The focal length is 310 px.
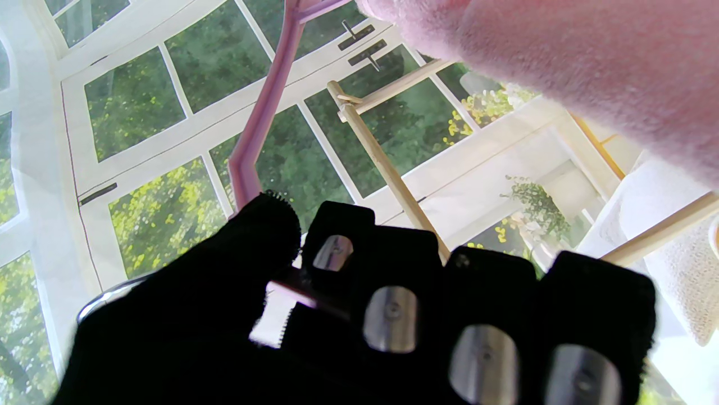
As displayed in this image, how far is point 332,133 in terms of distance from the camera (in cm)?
49.6

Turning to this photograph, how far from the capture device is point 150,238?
0.47 m

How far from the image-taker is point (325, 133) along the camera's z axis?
0.50 meters

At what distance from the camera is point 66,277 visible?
18.02 inches

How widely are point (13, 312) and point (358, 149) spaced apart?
0.57 metres

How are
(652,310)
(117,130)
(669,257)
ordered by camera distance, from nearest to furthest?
(652,310) < (669,257) < (117,130)

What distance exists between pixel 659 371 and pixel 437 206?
358 millimetres

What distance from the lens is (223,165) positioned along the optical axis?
0.50 m

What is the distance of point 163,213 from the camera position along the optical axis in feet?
1.58

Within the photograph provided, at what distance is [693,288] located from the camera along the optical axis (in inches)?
16.04

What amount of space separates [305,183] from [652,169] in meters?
0.52

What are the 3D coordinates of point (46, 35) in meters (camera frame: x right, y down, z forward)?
(-0.690, -0.361, 0.642)

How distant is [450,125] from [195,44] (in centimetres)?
51.3

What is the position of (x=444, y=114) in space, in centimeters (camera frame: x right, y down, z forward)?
(12.4, -14.4, 49.4)

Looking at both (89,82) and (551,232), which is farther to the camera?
(89,82)

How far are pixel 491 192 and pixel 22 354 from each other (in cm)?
71.5

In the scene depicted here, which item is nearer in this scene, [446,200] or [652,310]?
[652,310]

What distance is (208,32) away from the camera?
59.4 centimetres

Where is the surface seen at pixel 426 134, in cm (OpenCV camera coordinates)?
(9.3, -11.0, 48.5)

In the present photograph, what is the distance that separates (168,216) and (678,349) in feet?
2.45

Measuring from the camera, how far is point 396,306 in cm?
6.4

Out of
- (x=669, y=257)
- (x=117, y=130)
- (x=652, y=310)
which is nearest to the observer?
(x=652, y=310)
